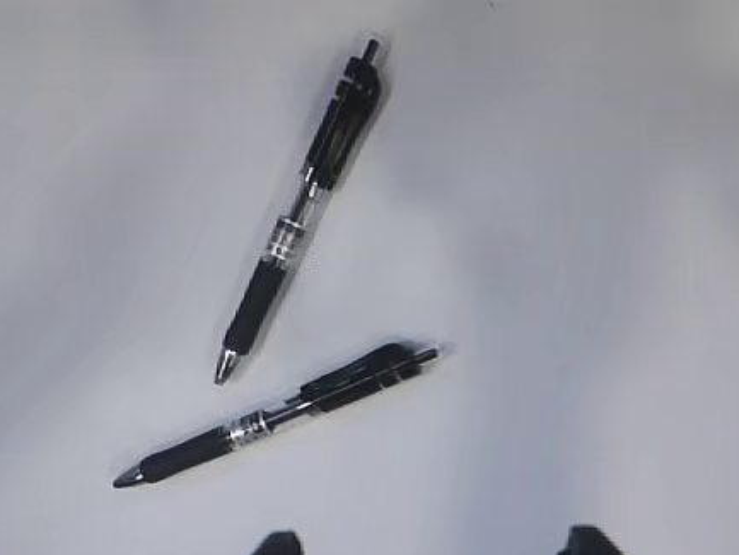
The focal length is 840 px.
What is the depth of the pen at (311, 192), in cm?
33.2
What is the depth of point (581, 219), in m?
0.316
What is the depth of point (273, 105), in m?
0.335
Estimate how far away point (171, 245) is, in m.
0.349
